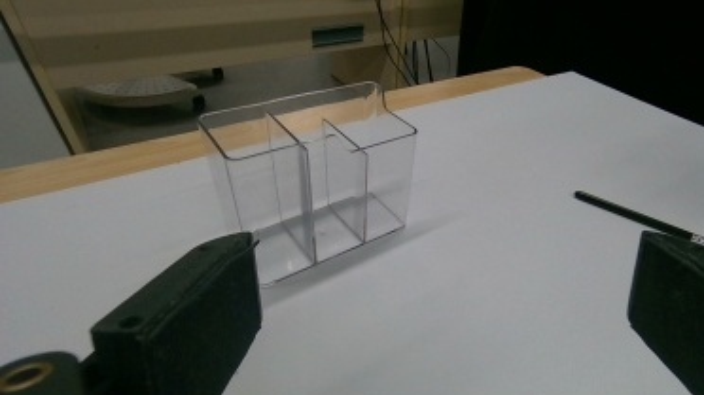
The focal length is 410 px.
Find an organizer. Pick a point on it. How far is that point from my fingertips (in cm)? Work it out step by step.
Where the fingertips would meet: at (436, 251), depth: about 11.4 cm
Organizer: at (313, 150), depth: about 23.8 cm
Ahead = object depth - fingertip depth = 23.8 - 11.4 = 12.4 cm
Right of the fingertips: about -6.1 cm
Down from the fingertips: about -5.1 cm
Total distance = sqrt(ahead^2 + right^2 + down^2) = sqrt(12.4^2 + (-6.1)^2 + (-5.1)^2) = 14.7 cm
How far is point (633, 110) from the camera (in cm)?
56.5
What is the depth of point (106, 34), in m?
1.118
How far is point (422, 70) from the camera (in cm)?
201.4
